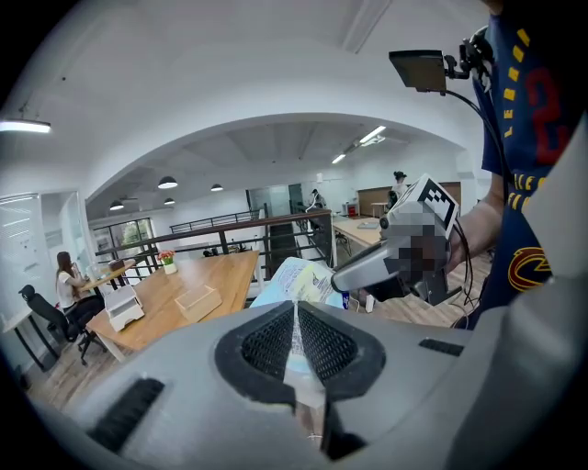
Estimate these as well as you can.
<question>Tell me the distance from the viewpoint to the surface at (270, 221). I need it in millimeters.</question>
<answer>1524 mm</answer>
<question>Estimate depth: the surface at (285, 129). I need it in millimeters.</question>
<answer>3831 mm</answer>
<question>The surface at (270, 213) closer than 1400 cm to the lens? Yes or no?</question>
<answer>yes</answer>
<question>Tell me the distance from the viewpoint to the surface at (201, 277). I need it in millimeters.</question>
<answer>792 mm</answer>
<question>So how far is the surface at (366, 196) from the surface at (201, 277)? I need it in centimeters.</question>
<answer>726.3 cm</answer>
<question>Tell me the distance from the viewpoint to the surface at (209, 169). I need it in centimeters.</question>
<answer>579.5 cm</answer>
